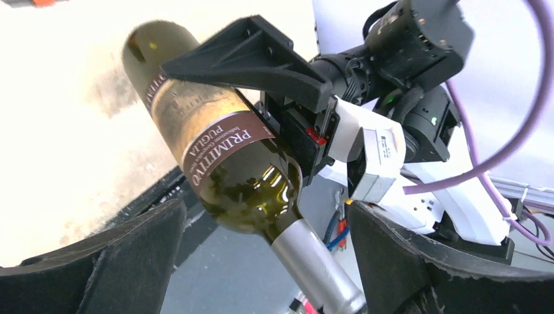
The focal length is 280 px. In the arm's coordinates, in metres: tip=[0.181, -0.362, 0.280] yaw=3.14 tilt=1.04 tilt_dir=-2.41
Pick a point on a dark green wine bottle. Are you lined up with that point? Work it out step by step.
Dark green wine bottle: at (222, 150)
Where the gripper would land if lowered straight down: (204, 184)
Error right in the image ≈ 0.009 m
Error up in the image ≈ 0.021 m
Image right, in the arm's axes = (cos(yaw), sin(yaw)) = (cos(3.14), sin(3.14)) = (-1.000, 0.002)
Image up, in the arm's axes = (-sin(yaw), cos(yaw)) = (-0.002, -1.000)
Move = error right × image right + error up × image up = 0.009 × (-1.000, 0.002) + 0.021 × (-0.002, -1.000) = (-0.009, -0.021) m
New position = tip + move = (0.181, -0.362) + (-0.009, -0.021) = (0.172, -0.383) m
Distance to move = √((-0.009)² + (-0.021)²) = 0.023 m
Lined up (within 0.02 m)? 0.023 ≥ 0.02, so no
